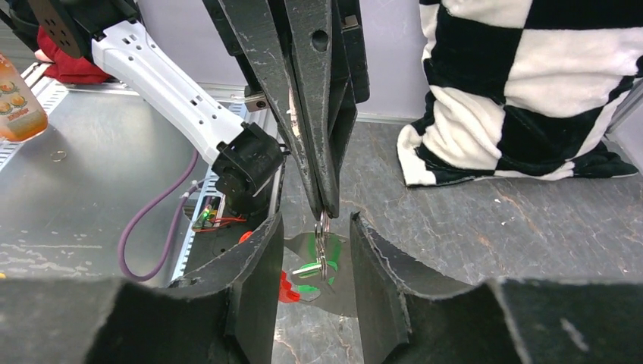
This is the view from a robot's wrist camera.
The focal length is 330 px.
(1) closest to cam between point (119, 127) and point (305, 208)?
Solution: Point (305, 208)
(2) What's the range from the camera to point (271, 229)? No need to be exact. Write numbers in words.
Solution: Five inches
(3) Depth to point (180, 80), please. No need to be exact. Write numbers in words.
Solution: Sixteen inches
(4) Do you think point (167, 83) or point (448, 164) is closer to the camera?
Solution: Point (167, 83)
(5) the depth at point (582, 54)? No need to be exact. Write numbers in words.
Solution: Sixteen inches
